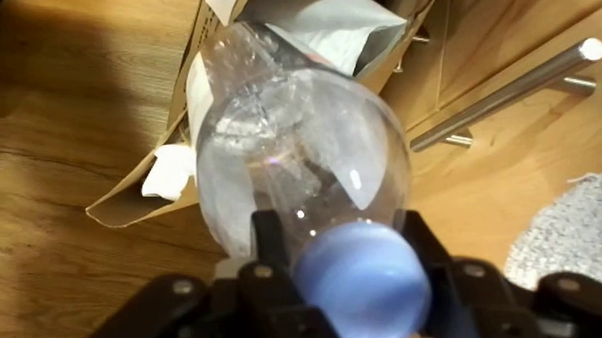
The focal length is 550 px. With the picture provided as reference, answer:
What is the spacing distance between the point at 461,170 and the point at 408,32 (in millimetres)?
112

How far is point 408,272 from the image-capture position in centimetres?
13.6

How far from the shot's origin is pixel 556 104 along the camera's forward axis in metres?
0.327

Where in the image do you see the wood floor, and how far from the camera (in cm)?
(43,227), 79.6 cm

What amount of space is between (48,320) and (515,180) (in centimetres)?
69.4

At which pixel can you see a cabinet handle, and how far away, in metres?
[514,92], 0.315 metres

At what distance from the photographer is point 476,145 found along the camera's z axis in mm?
414

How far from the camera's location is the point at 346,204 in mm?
170

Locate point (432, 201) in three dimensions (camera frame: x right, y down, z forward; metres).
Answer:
(0.109, 0.028, 0.477)

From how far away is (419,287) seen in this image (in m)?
0.137

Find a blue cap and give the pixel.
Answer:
[364,286]

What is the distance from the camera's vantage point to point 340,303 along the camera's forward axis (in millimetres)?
136

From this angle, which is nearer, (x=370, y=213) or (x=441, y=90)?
(x=370, y=213)

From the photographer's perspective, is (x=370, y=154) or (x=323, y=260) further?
(x=370, y=154)

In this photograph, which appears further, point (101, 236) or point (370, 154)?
point (101, 236)

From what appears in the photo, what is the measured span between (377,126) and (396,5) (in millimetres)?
293

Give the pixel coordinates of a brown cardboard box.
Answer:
(200, 33)

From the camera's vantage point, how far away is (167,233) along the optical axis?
827 mm

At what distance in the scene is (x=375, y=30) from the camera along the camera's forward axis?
0.414m

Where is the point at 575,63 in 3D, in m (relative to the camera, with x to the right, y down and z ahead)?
(0.125, -0.048, 0.270)

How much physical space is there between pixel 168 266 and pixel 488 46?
56.9 centimetres
